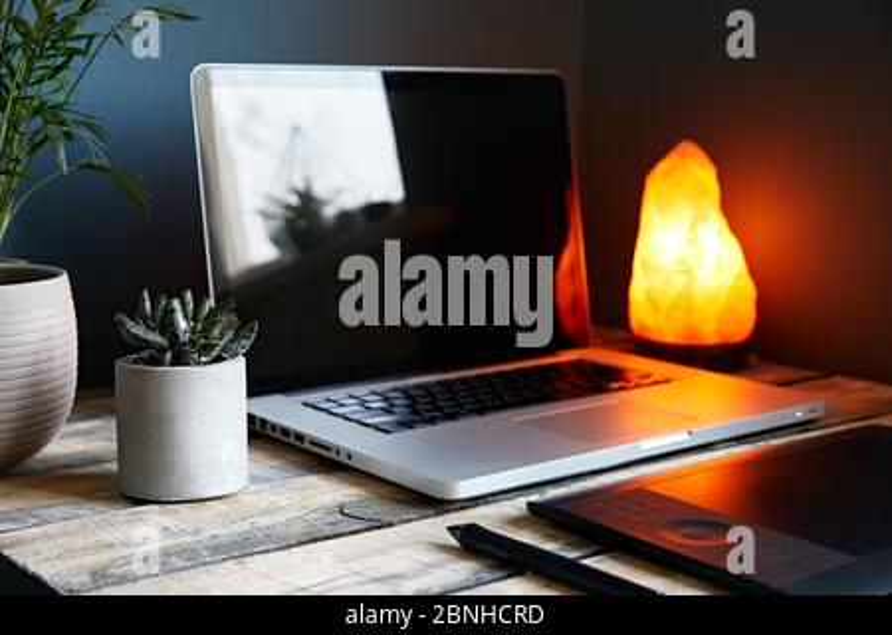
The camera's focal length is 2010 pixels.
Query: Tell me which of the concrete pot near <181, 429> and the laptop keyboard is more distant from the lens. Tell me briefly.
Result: The laptop keyboard sits farther back.
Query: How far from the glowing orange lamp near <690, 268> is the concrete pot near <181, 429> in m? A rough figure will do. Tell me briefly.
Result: I'd say 0.5 metres.
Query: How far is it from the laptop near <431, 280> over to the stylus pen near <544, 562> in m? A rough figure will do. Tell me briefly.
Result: Roughly 0.4 metres in a straight line.
